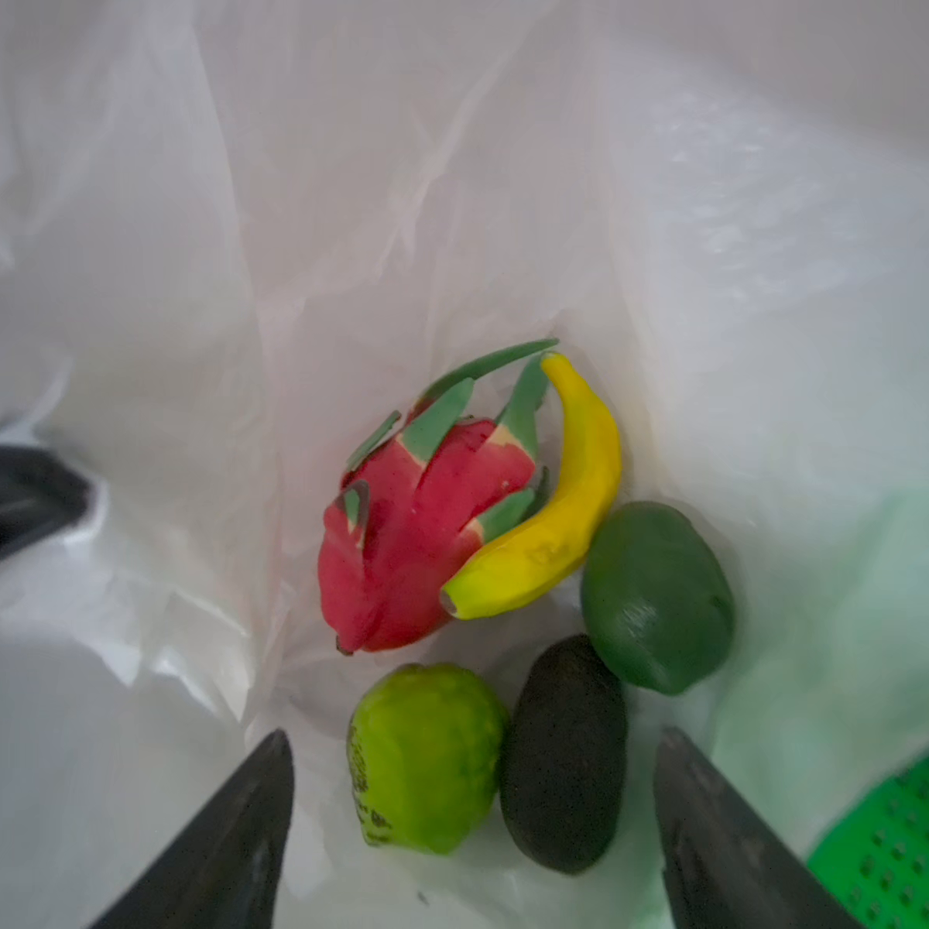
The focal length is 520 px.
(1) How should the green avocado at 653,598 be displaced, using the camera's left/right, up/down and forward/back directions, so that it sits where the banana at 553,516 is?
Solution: 3.5 cm to the left, 2.7 cm up, 4.0 cm forward
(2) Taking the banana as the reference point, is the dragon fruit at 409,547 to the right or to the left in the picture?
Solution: left
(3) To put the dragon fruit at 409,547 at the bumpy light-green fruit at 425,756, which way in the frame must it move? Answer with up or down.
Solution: down
